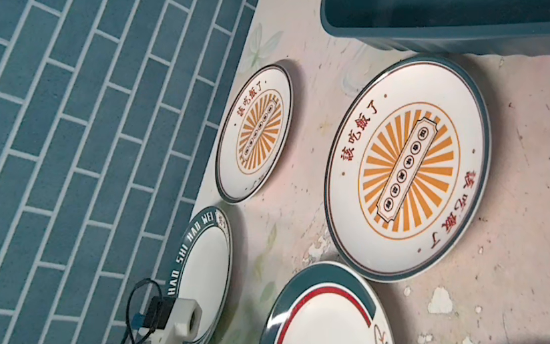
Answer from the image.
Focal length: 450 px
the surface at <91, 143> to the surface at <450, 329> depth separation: 40.2 centimetres
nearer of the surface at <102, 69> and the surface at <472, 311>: the surface at <472, 311>
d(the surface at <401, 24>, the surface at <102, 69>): 48.2 centimetres
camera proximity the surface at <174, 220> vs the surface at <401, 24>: the surface at <401, 24>
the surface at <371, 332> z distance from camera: 36.9 centimetres
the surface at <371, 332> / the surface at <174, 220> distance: 48.7 centimetres
